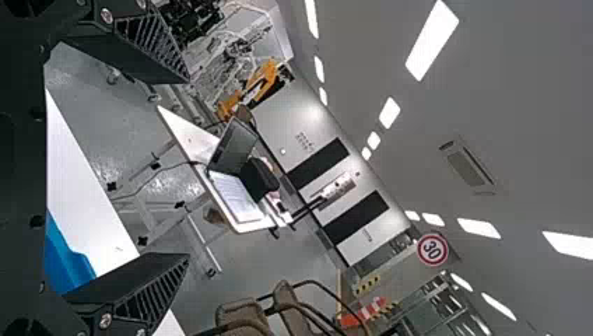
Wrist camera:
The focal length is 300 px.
* **estimated depth of point <60, 270> (feet):** 0.8
* **estimated depth of point <263, 305> (feet):** 8.3
* **estimated depth of point <448, 62> (feet):** 10.0
* **estimated depth of point <501, 27> (feet):** 7.3
* **estimated depth of point <522, 139> (feet):** 9.1
* **estimated depth of point <494, 146> (feet):** 10.5
